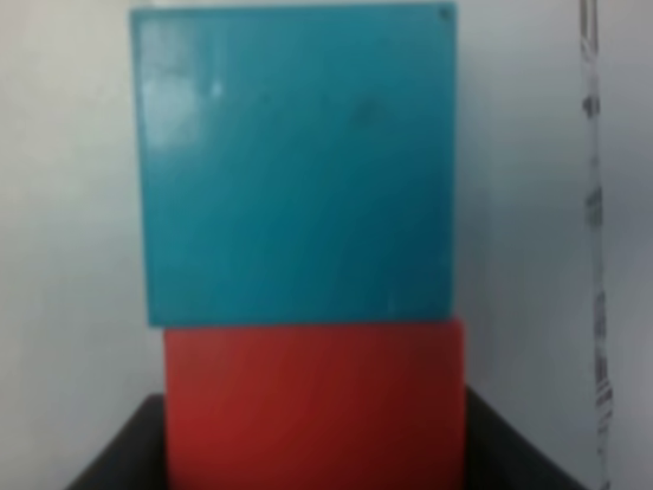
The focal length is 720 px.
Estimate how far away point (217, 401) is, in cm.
10.2
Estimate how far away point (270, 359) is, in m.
0.101
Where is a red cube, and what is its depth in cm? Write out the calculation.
Position in the image: (311, 421)
Edge pixels: (166, 423), (464, 423)
Size in the image = 464 - 166 = 298 px
Actual size ≈ 4.3 cm
Distance from the camera = focal length × actual size / size in the image = 720 × 4.3 / 298 = 10.4 cm
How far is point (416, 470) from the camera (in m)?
0.104
